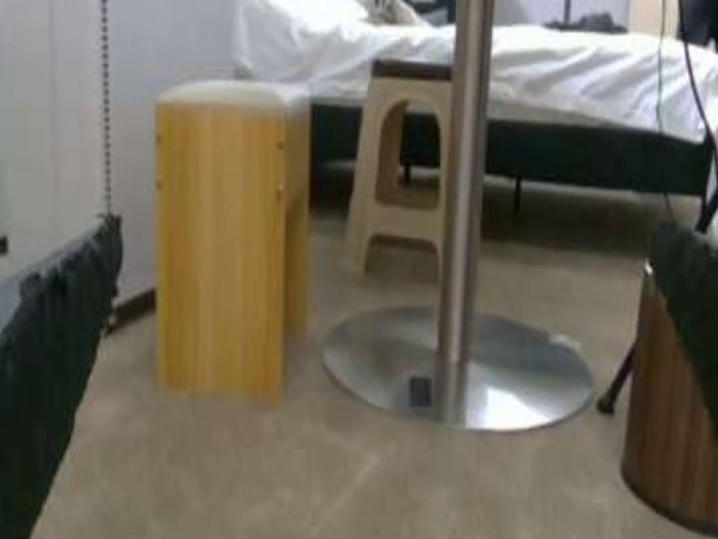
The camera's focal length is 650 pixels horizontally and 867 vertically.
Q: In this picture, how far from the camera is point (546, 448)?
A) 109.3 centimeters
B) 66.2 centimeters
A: A
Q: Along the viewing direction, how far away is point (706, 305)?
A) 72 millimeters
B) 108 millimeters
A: B
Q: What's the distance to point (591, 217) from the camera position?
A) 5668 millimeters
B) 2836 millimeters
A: B
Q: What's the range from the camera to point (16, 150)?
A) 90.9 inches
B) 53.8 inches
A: B
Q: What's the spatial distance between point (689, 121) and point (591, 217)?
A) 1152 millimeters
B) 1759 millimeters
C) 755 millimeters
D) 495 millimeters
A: C
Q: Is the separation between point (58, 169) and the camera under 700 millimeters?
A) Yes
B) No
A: B
